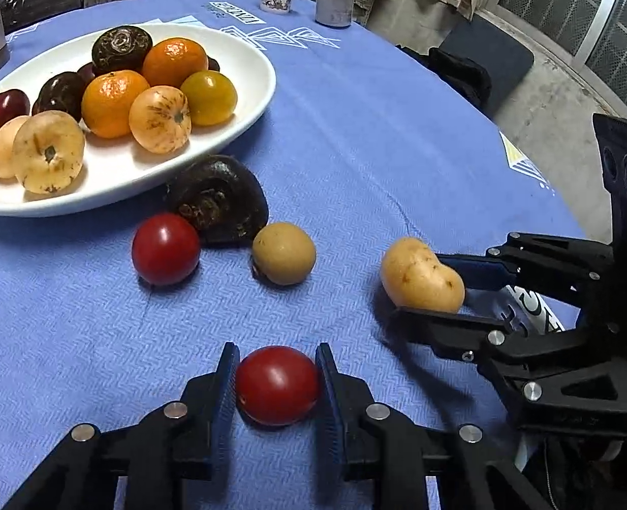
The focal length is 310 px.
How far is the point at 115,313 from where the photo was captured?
0.116 metres

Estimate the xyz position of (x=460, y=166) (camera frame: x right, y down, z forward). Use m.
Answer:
(0.140, -0.084, 0.265)

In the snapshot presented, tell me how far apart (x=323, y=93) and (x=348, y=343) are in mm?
232

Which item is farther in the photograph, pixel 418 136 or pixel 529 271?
pixel 418 136

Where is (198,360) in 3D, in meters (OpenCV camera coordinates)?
(-0.047, 0.043, 0.117)

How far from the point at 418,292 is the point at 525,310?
12.5 centimetres

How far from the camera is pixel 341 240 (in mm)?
174

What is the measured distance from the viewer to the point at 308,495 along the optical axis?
0.319ft

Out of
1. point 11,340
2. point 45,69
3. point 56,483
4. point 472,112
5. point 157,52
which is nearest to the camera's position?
point 56,483

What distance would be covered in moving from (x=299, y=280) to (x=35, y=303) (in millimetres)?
131

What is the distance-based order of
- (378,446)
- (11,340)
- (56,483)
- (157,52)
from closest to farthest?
1. (56,483)
2. (378,446)
3. (11,340)
4. (157,52)

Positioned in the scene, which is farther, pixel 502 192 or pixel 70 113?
pixel 502 192

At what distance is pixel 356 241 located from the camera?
0.579 ft

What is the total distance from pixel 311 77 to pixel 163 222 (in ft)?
0.810

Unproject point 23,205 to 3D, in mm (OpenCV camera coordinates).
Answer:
(-127, -25, 93)

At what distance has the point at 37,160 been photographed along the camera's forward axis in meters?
0.105

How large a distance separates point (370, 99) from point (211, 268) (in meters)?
0.246

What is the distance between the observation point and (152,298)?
0.411 feet

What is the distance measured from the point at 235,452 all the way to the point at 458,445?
0.271 ft

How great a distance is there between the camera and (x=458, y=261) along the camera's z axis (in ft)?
0.501

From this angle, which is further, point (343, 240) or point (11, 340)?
point (343, 240)

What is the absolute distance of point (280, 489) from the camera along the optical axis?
96mm

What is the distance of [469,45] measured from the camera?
1034mm
